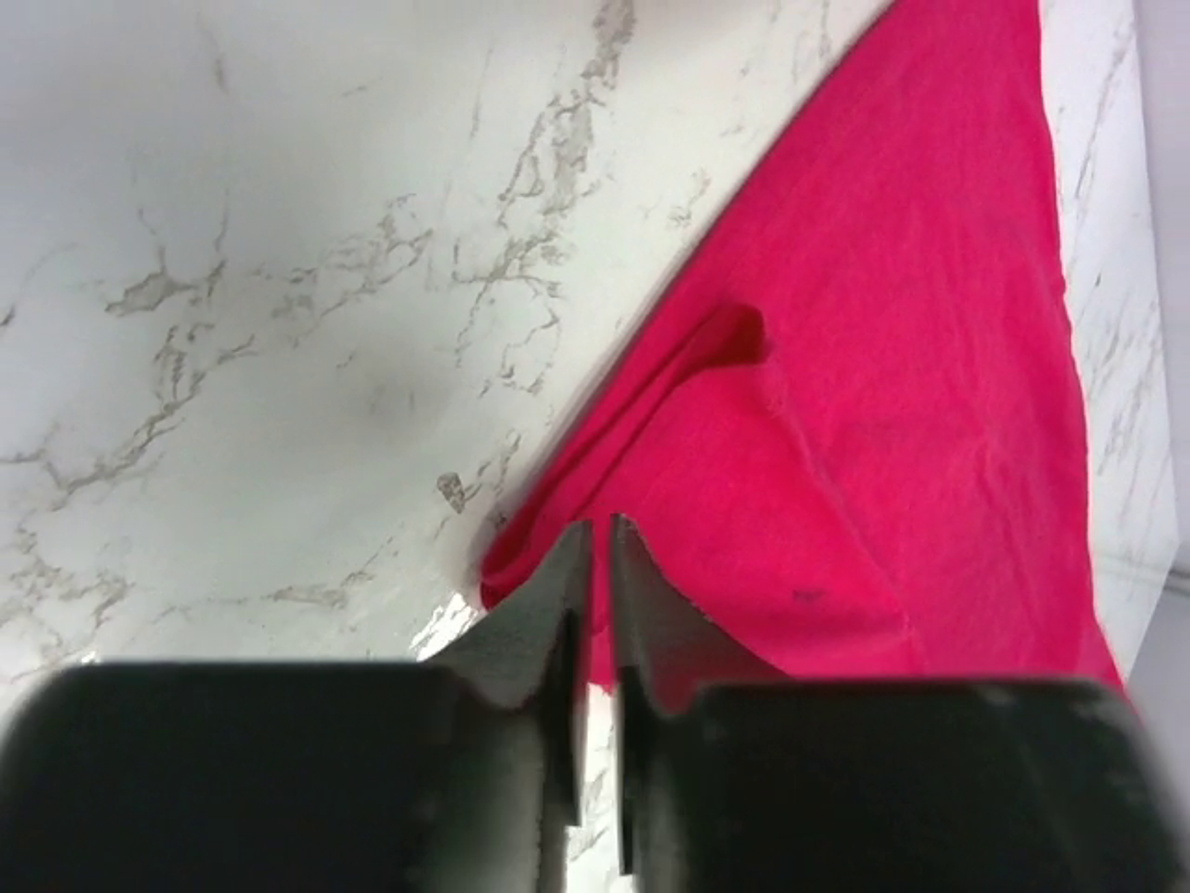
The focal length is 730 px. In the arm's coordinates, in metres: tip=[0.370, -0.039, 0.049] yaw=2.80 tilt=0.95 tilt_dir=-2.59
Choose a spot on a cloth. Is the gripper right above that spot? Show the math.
Cloth: at (837, 432)
Spot straight below the gripper: (495, 504)
Offset right in the picture ≈ 0.147 m
Offset up in the picture ≈ 0.000 m
Picture right, in the arm's axes = (cos(yaw), sin(yaw)) = (cos(2.80), sin(2.80)) = (-0.942, 0.335)
Picture up, in the arm's axes = (-sin(yaw), cos(yaw)) = (-0.335, -0.942)
Move = offset right × picture right + offset up × picture up = 0.147 × (-0.942, 0.335) + 0.000 × (-0.335, -0.942) = (-0.138, 0.049) m
Target = tip + move = (0.370, -0.039) + (-0.138, 0.049) = (0.232, 0.010) m
Distance to move = √((-0.138)² + 0.049²) = 0.146 m
Lined up (within 0.02 m)? 0.146 ≥ 0.02, so no
